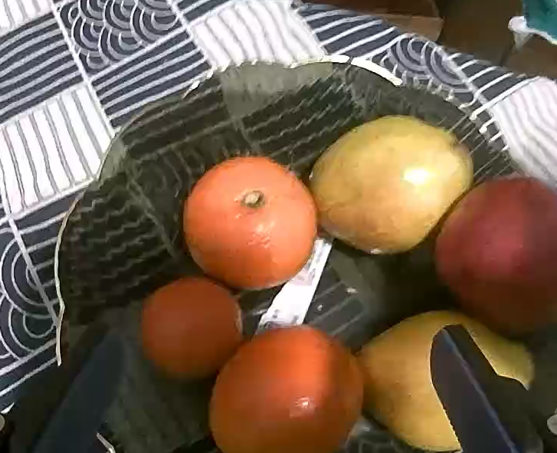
<question>The point at <322, 170> is how far from the camera? I need it in inches. Answer in a sentence.</question>
<answer>The camera is separated from the point at <322, 170> by 9.2 inches.</answer>
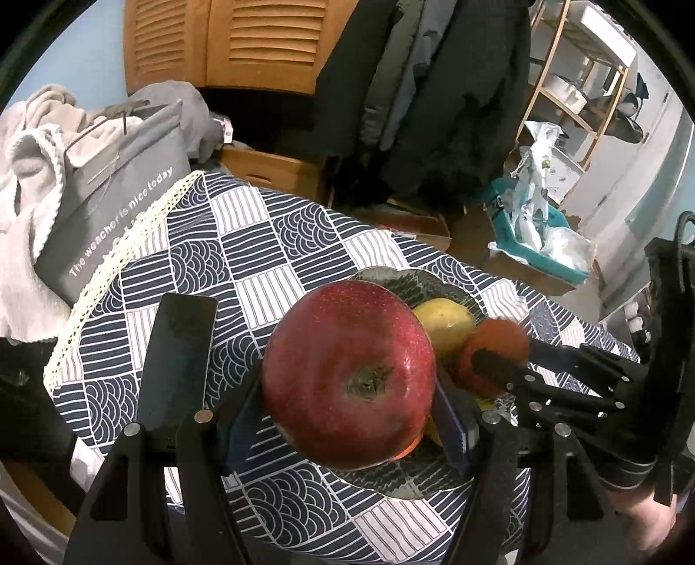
<question>The point at <275, 173> is how far from the camera? I need it in inches. Answer in a sentence.</question>
<answer>The camera is separated from the point at <275, 173> by 28.4 inches.</answer>
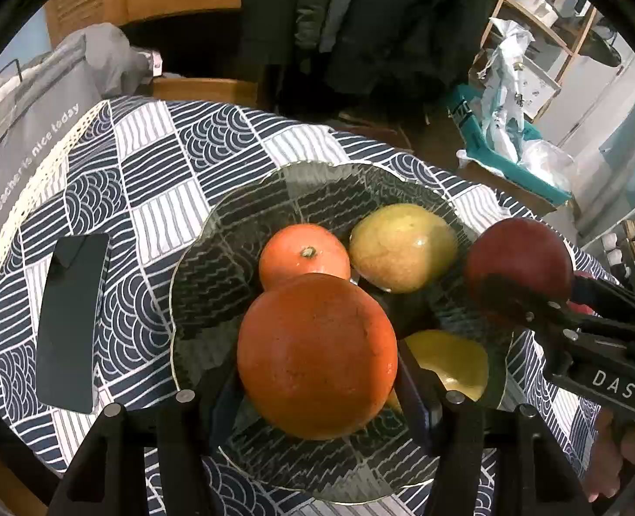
<question>The point at <451, 135> is how far from the camera? I need it in inches. Answer in a sentence.</question>
<answer>The camera is separated from the point at <451, 135> by 18.9 inches.</answer>
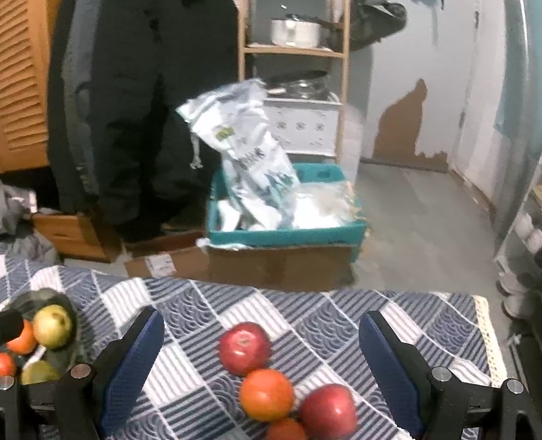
<question>The point at <395, 160> is how far from the camera? I need it in inches. Answer in a sentence.</question>
<answer>The camera is separated from the point at <395, 160> by 66.9 inches.</answer>
